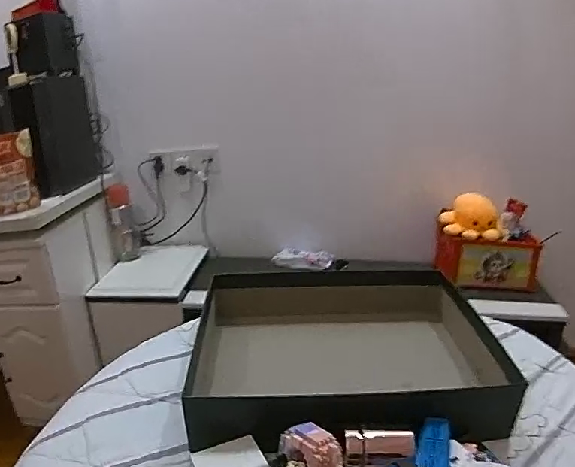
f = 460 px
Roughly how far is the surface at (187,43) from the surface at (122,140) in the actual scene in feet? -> 1.3 ft.
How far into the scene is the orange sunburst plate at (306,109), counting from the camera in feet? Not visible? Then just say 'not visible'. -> not visible
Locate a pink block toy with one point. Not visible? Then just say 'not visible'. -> (313,448)
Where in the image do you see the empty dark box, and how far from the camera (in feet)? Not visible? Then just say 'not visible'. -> (350,414), 1.0 ft
